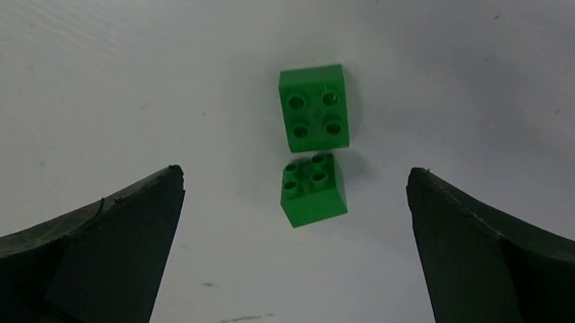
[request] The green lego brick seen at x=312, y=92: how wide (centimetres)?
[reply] around 3 centimetres
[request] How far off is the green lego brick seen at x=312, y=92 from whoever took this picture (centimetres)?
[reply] around 19 centimetres
